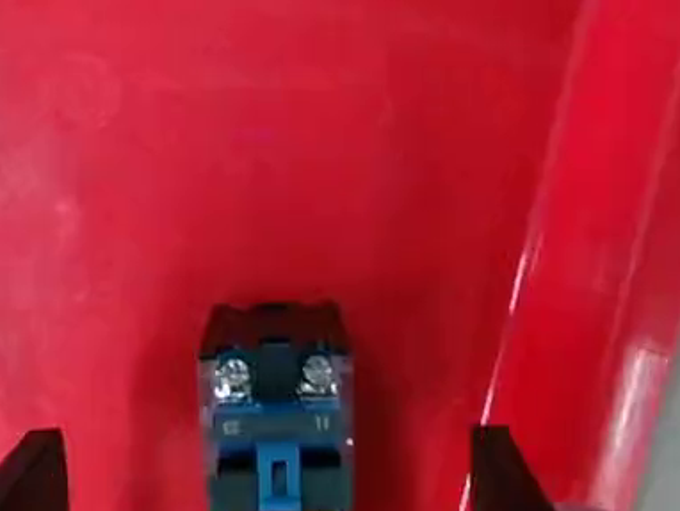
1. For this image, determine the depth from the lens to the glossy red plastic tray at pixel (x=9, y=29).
14.6 centimeters
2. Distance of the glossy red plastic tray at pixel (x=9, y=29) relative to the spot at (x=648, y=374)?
15.5 centimeters
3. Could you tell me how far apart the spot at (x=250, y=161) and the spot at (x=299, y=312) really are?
3.6 centimeters
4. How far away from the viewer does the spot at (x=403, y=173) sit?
16.1 centimeters
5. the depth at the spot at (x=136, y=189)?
15.6 centimeters
